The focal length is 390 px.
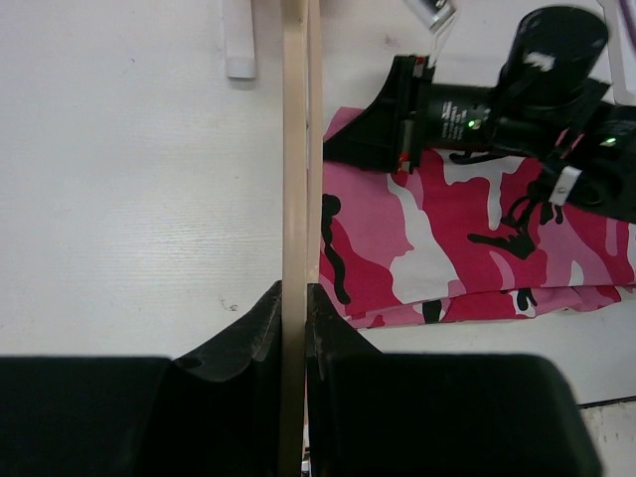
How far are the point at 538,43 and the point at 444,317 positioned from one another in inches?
9.88

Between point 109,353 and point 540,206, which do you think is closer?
point 109,353

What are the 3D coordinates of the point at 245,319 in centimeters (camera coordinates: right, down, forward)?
(-1.8, 2.0, 10.3)

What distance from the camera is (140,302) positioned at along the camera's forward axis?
359mm

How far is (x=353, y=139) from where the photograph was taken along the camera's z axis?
0.369 metres

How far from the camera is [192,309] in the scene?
0.368 metres

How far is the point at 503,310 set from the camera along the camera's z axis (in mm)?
399

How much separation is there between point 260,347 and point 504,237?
1.295ft

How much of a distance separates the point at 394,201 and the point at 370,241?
50 millimetres

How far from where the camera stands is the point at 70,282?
0.349 m

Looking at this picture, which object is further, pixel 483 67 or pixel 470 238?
pixel 483 67

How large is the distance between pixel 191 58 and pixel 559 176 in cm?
36.1

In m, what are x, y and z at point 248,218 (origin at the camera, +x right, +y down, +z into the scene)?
(-0.065, -0.027, 0.390)

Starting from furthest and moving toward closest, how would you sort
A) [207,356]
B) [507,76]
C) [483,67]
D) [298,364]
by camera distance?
1. [483,67]
2. [507,76]
3. [298,364]
4. [207,356]

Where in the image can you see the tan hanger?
(295, 150)

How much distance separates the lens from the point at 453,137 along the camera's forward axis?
32.9 centimetres

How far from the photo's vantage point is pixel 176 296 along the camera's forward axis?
1.201 feet

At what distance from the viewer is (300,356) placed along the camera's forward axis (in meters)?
0.100
